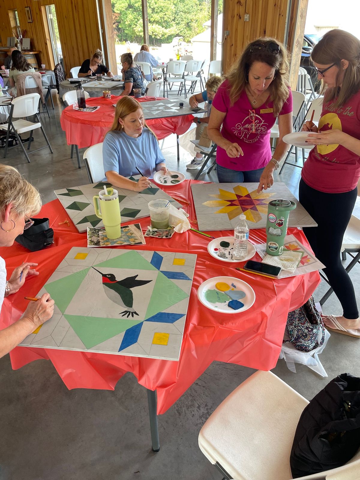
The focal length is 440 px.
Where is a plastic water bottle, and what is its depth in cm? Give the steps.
Location: (241, 238)
Edges: (239, 259), (243, 213)
Span in pixels = √((243 - 239)² + (259 - 213)²) = 46 px
Actual span ≈ 19.3 cm
Distance from the camera = focal length · actual span / span in pixels = 440 · 19.3 / 46 = 184.6 cm
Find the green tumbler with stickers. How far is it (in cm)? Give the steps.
Location: (277, 225)
Edges: (272, 255), (282, 199)
Span in pixels = √((282 - 272)² + (255 - 199)²) = 57 px
Actual span ≈ 23.0 cm
Distance from the camera = focal length · actual span / span in pixels = 440 · 23.0 / 57 = 177.5 cm
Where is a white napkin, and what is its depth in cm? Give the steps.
Location: (284, 260)
Edges: (262, 260), (301, 259)
Span in pixels = √((301 - 262)² + (260 - 259)²) = 39 px
Actual span ≈ 16.3 cm
Distance from the camera = focal length · actual span / span in pixels = 440 · 16.3 / 39 = 183.9 cm
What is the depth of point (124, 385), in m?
2.36
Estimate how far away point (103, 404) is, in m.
2.27
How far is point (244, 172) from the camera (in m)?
2.69
